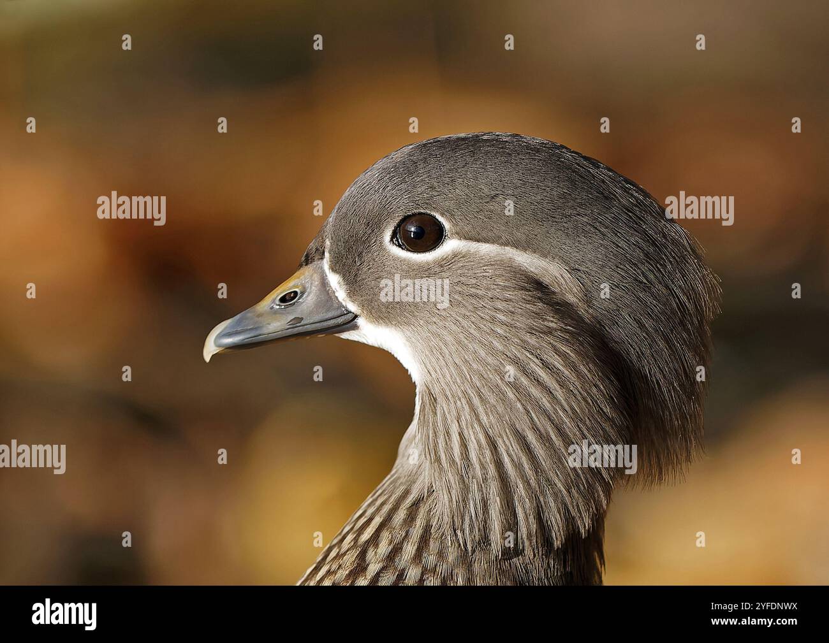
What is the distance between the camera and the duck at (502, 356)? 22.2 centimeters
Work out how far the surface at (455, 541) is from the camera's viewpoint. 22.8 centimeters
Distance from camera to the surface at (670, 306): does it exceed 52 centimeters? no
